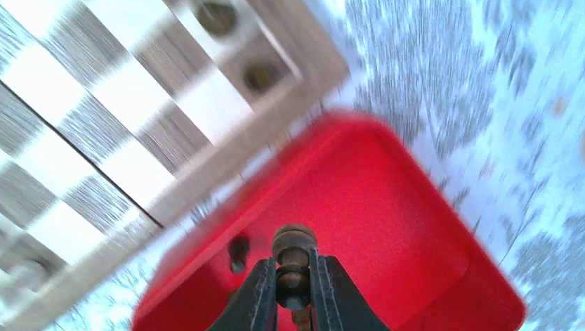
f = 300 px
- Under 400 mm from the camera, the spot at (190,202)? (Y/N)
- Y
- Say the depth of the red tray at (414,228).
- approximately 229 mm
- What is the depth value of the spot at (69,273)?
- approximately 183 mm
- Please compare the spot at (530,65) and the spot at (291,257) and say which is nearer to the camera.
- the spot at (291,257)
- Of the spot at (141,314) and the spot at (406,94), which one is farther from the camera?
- the spot at (406,94)
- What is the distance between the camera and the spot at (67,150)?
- approximately 163 mm
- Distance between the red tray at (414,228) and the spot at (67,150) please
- approximately 233 mm
